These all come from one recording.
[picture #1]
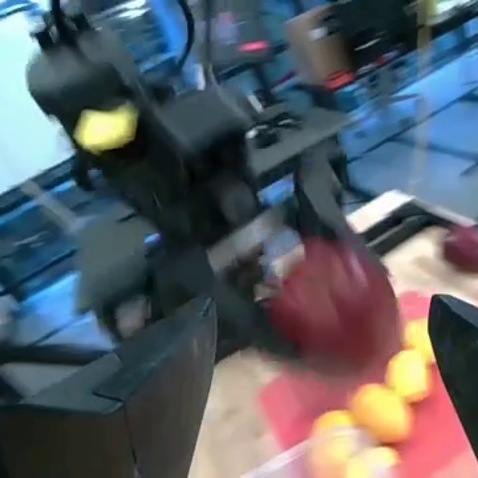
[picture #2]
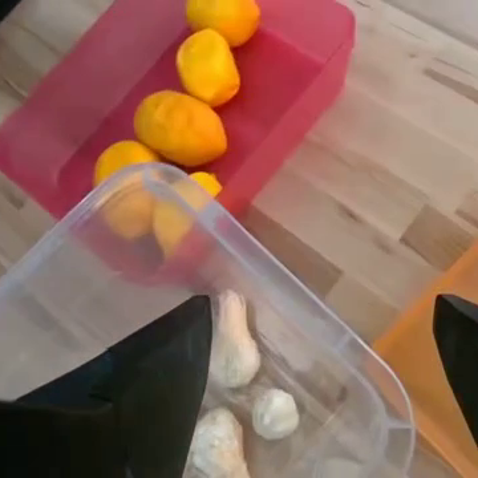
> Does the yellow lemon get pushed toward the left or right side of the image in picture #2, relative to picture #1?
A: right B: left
B: left
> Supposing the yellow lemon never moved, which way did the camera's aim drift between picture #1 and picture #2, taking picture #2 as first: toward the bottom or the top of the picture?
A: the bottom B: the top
B: the top
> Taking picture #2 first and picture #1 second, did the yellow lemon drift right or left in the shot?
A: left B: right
B: right
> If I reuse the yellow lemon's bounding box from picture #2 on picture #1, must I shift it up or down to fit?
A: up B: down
B: down
